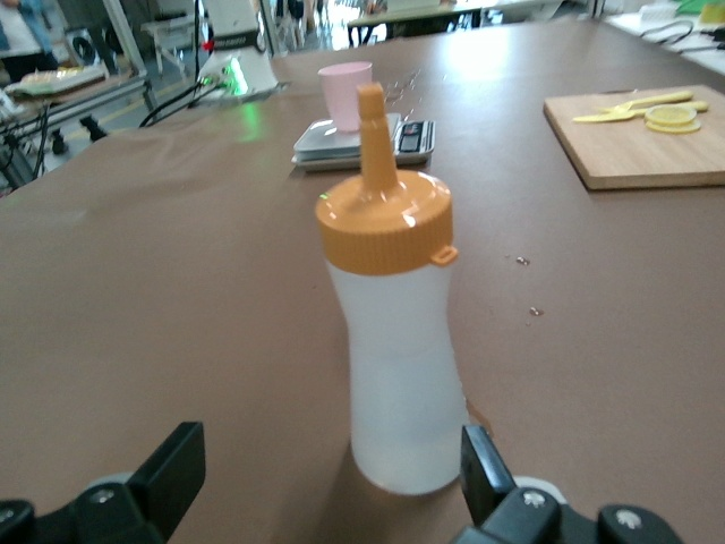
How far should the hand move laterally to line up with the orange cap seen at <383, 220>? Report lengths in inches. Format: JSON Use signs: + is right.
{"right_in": 0.7}
